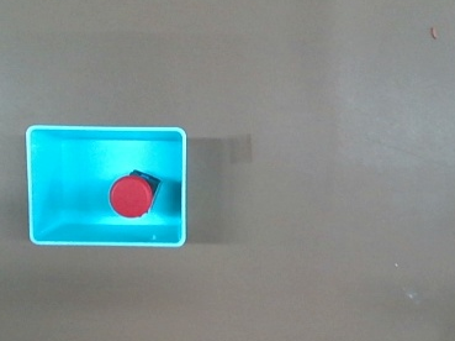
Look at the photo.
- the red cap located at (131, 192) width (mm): 37
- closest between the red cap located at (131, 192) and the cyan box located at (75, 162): red cap
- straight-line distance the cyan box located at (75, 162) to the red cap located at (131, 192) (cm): 11
